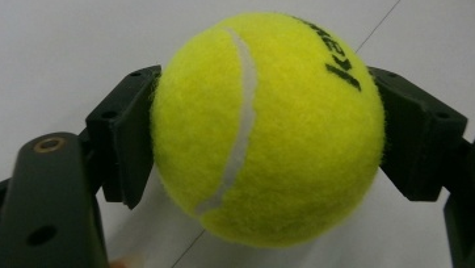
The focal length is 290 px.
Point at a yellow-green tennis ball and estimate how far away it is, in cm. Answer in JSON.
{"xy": [267, 118], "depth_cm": 5.0}
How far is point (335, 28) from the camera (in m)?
0.146
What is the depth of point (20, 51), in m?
0.117
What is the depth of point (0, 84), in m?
0.111
